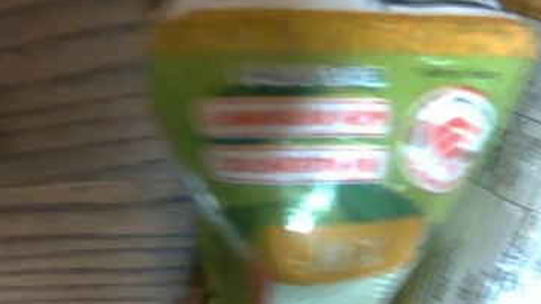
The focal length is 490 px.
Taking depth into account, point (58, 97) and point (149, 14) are 1.1 in apart.
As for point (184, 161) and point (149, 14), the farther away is point (149, 14).
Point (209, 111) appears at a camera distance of 2.4 in.
